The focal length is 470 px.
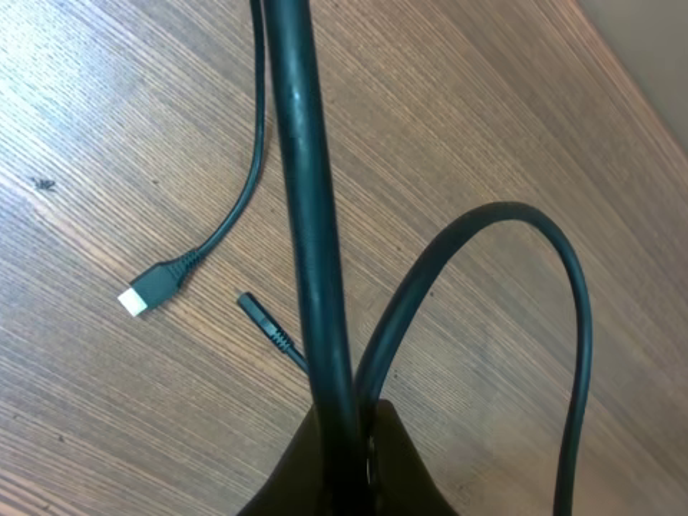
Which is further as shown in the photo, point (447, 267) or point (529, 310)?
point (529, 310)

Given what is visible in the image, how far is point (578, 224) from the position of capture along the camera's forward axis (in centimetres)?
38.5

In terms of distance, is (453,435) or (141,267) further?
(453,435)

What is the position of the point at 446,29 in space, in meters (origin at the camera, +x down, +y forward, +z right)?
(-0.167, 0.336, 0.075)

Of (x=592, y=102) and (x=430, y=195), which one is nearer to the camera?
(x=430, y=195)

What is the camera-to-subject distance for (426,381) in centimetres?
34.7

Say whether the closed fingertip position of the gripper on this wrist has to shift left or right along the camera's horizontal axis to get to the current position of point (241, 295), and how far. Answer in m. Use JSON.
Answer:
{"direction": "left", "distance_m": 0.067}

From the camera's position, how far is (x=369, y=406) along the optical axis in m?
0.09

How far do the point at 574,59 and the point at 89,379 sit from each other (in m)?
0.42

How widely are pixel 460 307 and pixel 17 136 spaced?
0.994ft

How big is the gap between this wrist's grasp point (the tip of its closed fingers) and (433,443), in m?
0.29

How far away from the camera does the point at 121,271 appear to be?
27.7 centimetres

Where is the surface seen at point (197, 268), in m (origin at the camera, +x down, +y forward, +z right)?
(0.007, 0.291, -0.091)

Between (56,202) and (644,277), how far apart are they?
463 millimetres

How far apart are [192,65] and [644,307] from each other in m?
0.42

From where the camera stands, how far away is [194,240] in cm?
29.0

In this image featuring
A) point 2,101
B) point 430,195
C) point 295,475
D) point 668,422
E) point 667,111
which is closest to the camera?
point 295,475

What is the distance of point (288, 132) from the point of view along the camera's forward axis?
0.07 meters

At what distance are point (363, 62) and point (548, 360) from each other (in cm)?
27.9

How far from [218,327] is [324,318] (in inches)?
9.51

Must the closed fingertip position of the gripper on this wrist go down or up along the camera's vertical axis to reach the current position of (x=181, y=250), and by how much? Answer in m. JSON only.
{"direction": "up", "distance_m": 0.039}

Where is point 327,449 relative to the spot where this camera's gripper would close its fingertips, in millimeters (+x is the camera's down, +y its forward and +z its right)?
(-4, -23, -4)

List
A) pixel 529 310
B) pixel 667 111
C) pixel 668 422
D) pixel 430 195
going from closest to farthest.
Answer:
pixel 430 195 < pixel 529 310 < pixel 667 111 < pixel 668 422

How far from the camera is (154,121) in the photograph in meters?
0.28

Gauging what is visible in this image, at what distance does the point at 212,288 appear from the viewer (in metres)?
0.29

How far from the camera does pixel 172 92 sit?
281 mm

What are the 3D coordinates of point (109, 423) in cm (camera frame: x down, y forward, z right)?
(9.9, 28.0, -14.0)
